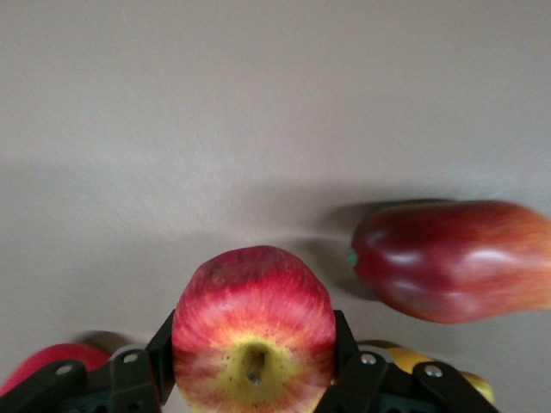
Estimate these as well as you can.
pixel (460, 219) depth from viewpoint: 16 cm
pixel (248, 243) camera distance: 22 cm
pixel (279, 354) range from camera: 13 cm
